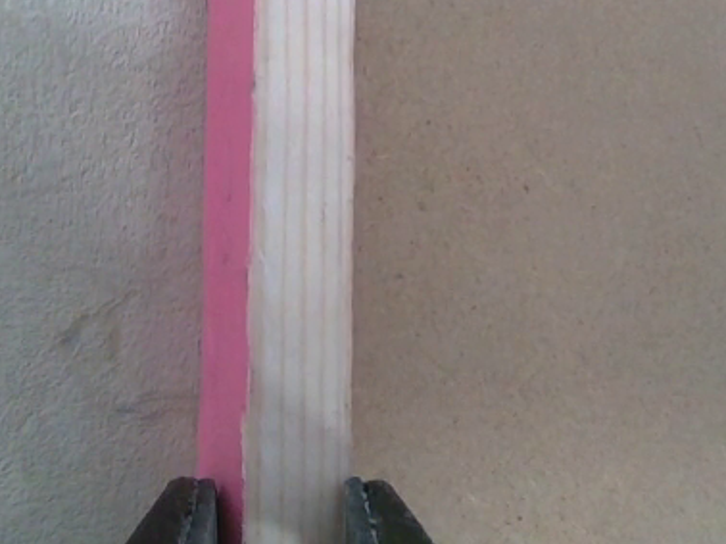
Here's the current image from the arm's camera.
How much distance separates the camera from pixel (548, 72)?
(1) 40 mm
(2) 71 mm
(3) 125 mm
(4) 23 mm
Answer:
(3)
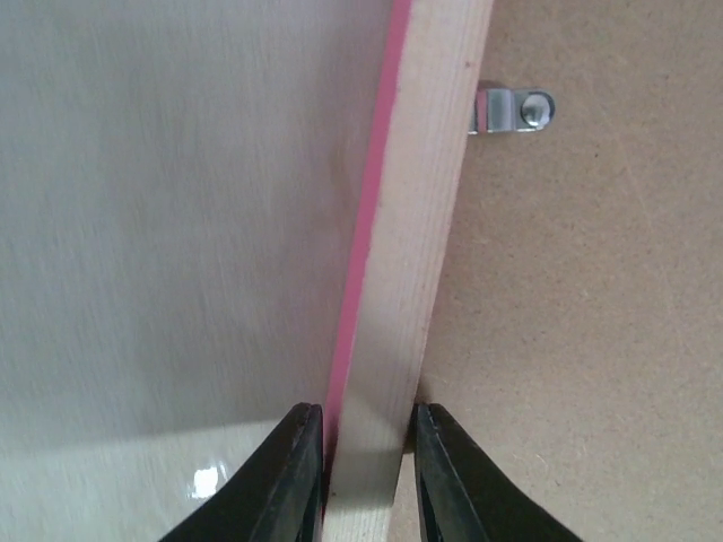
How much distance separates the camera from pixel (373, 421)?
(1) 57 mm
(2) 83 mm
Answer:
(2)
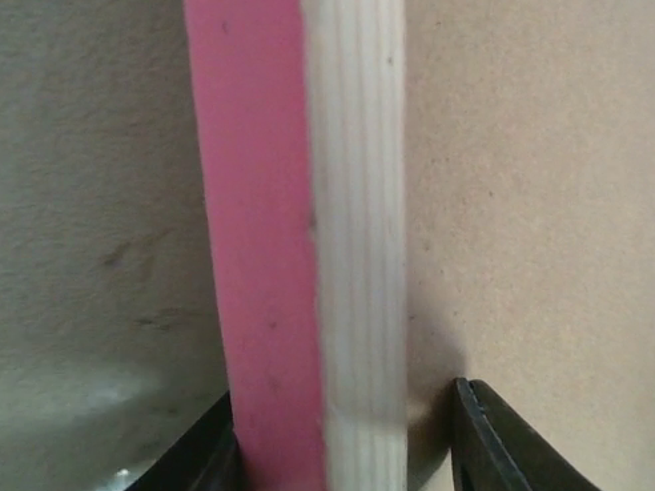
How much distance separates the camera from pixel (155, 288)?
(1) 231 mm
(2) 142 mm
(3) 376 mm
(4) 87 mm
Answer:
(4)
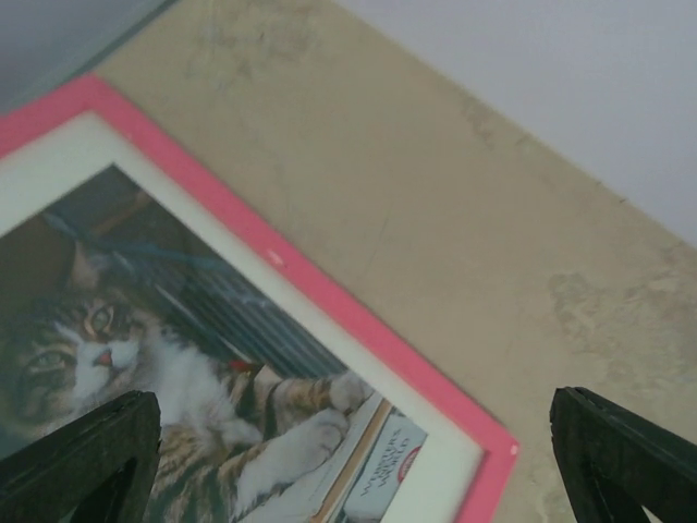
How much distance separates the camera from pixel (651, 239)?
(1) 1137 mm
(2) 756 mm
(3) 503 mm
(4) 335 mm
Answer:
(3)
